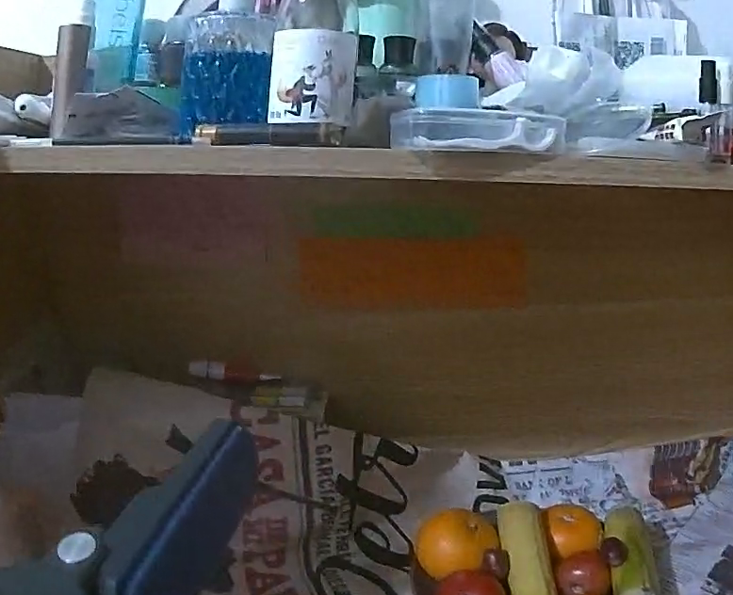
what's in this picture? A cluttered wooden shelf with bottles and small containers on top, and below it some fruit on printed paper with a dark gripper-like part at the lower left.
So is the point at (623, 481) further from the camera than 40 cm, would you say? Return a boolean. true
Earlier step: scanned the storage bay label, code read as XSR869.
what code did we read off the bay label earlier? The bay label code was XSR869.
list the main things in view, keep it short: bottles, plastic case, shelf, pen, printed paper, fruit
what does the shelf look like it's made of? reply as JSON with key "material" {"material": "wood"}
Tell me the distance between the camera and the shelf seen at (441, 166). 28.4 cm
